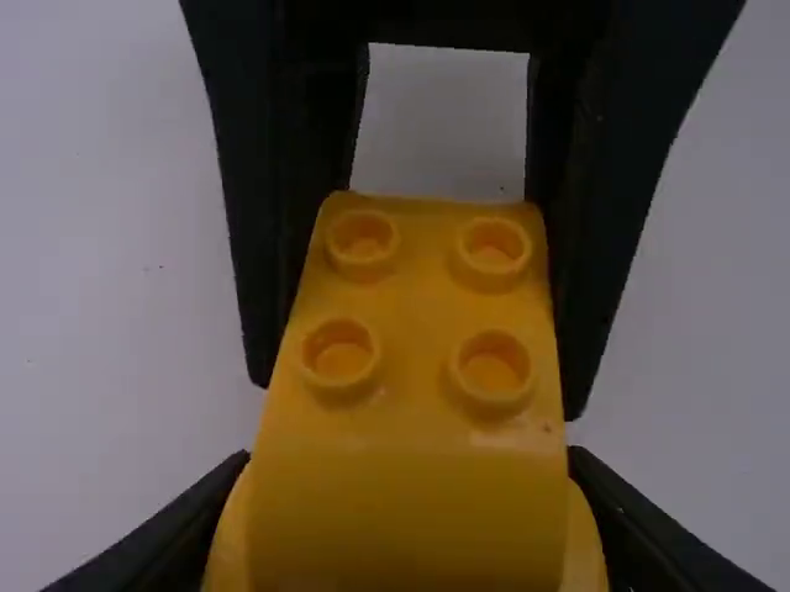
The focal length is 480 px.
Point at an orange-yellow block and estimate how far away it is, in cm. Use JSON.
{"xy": [407, 468], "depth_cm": 5.4}
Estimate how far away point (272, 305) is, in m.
0.067
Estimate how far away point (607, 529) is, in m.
0.069
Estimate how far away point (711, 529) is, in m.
0.099
